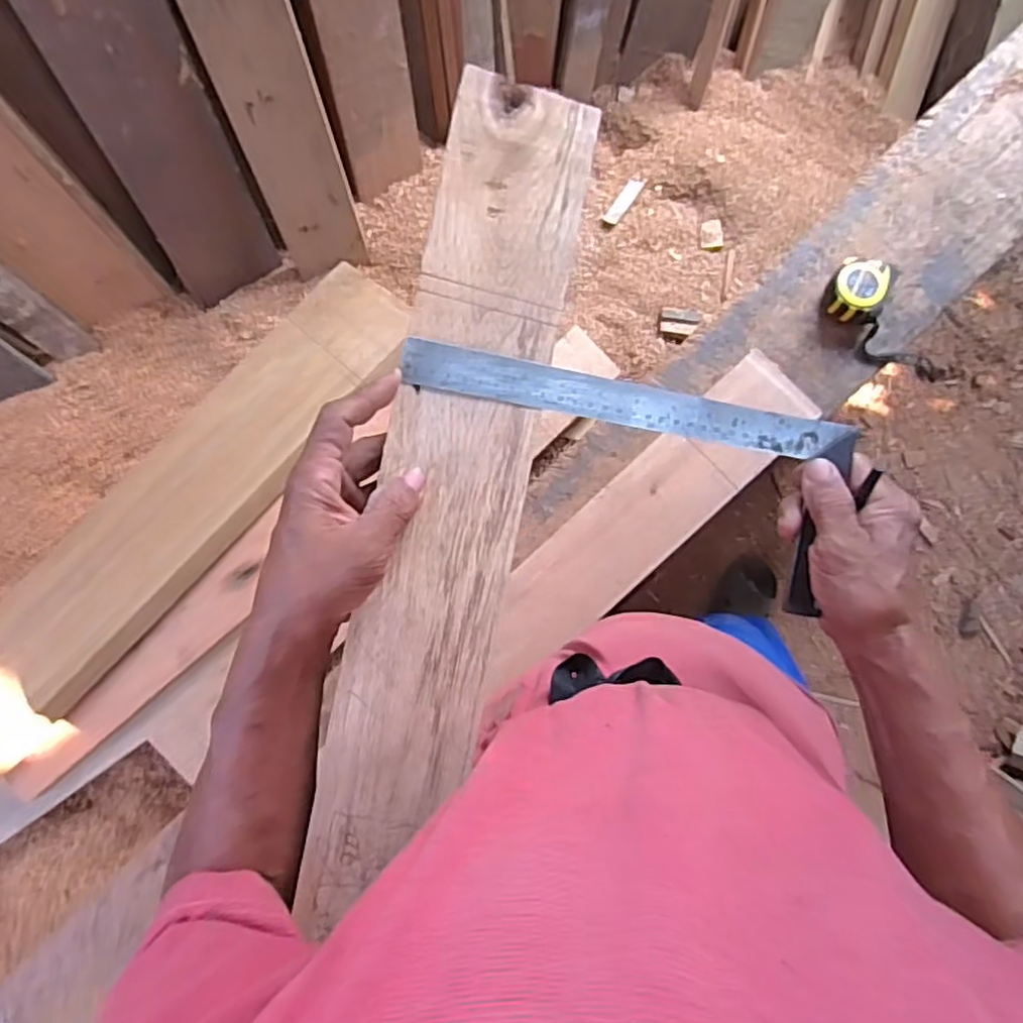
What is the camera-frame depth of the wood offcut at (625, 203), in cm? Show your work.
Opposite edges: (639, 180), (605, 226)
True size across the view ≈ 9.0 cm
Apparent size = √((639 - 605)² + (226 - 180)²) = 57 px
Focal length ≈ 670 px
Distance from the camera = focal length · true size / apparent size = 670 · 9.0 / 57 = 105.8 cm
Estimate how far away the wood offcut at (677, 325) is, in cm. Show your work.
Opposite edges: (657, 322), (702, 322)
True size across the view ≈ 6.7 cm
Apparent size = 702 - 657 = 45 px
Distance from the camera = focal length · true size / apparent size = 670 · 6.7 / 45 = 99.8 cm
